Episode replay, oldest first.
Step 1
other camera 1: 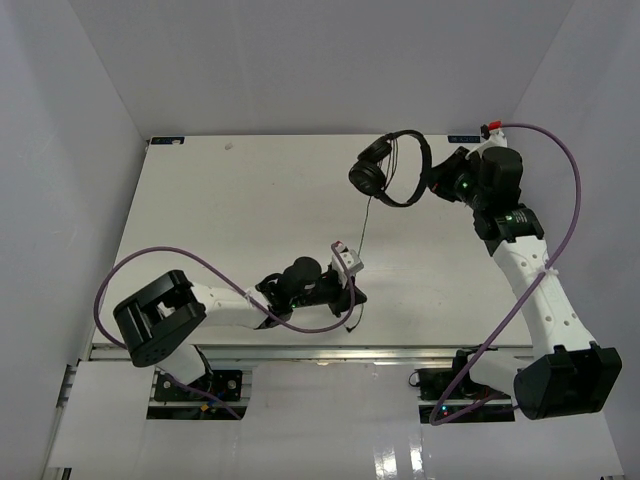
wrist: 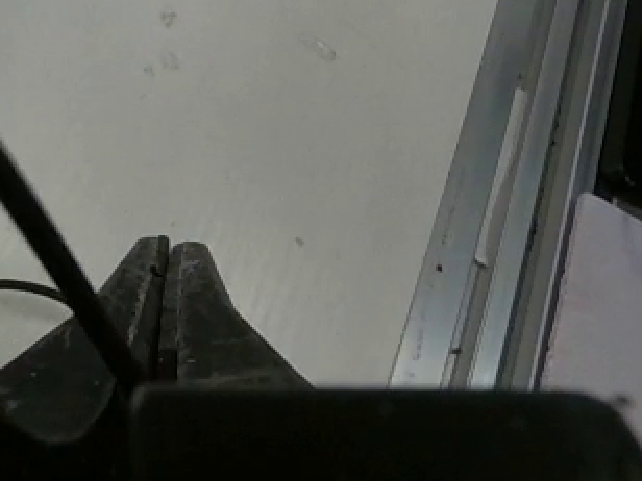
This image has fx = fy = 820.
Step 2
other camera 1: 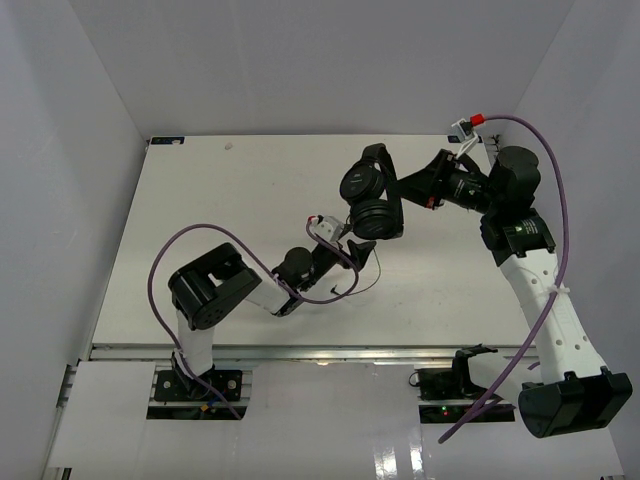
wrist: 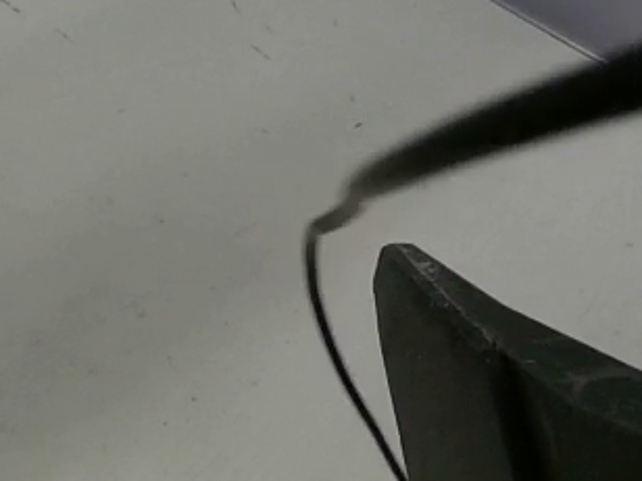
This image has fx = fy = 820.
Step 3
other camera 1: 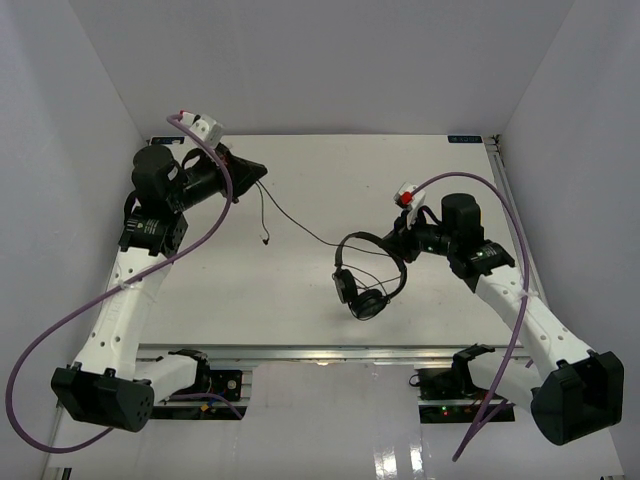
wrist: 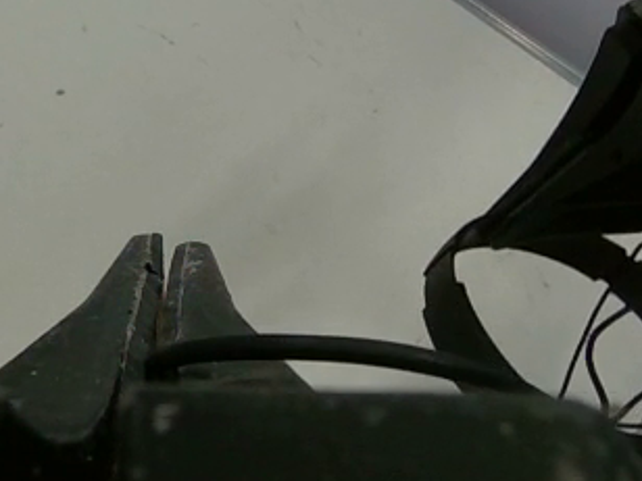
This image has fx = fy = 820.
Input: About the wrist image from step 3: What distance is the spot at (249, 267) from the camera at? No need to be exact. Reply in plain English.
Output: The spot at (249, 267) sits about 59 cm away.
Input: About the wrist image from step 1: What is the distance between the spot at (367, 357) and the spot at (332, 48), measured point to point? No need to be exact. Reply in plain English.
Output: The distance is about 10 cm.
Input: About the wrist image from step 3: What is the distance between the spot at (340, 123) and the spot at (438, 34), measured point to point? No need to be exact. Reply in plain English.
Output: Approximately 17 cm.
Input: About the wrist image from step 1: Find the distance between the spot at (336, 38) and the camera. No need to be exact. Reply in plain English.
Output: The depth is 28 cm.
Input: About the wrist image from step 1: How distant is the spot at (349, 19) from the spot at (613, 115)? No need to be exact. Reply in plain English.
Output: Estimated: 11 cm.
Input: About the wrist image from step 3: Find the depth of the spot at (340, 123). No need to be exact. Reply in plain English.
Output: Looks like 69 cm.
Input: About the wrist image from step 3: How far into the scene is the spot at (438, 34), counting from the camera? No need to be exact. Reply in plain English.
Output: Maybe 79 cm.
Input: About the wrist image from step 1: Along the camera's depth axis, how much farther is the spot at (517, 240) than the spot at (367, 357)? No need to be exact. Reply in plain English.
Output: Close to 4 cm.
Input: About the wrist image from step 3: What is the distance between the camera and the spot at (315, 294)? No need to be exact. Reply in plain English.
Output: Depth: 60 cm.
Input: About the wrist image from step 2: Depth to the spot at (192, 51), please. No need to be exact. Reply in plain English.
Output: Looks like 42 cm.
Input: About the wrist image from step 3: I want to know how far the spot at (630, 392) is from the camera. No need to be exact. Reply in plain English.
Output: The spot at (630, 392) sits about 65 cm away.
